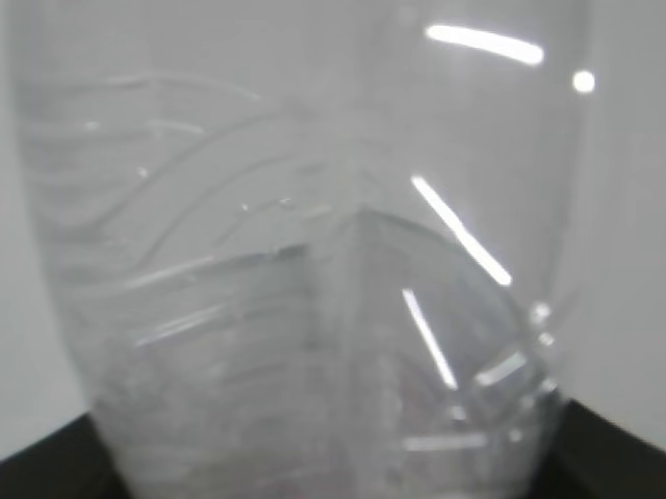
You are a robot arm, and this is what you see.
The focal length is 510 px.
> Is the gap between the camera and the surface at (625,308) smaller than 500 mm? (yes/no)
yes
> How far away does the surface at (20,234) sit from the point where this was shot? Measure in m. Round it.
Roughly 0.36 m from the viewpoint.
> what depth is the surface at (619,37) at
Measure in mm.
Approximately 337 mm.
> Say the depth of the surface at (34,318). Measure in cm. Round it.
Roughly 37 cm from the viewpoint.
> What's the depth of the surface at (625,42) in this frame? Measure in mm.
The depth is 336 mm.
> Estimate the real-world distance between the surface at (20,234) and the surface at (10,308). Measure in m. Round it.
Somewhere around 0.05 m.
